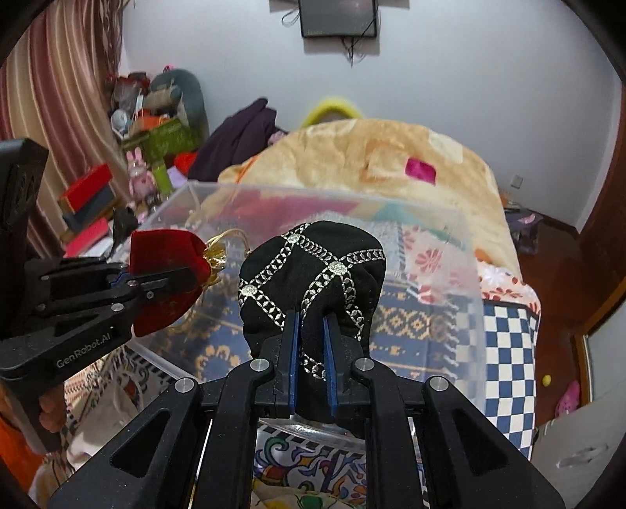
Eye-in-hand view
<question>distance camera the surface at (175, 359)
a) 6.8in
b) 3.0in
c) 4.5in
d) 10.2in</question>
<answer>a</answer>
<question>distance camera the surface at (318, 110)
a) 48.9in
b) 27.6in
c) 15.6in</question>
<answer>a</answer>
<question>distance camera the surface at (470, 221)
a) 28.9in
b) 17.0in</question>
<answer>b</answer>
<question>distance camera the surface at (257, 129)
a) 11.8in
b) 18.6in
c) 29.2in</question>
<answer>c</answer>
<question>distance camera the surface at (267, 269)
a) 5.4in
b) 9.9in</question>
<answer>a</answer>
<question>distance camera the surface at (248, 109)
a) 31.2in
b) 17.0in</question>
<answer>a</answer>
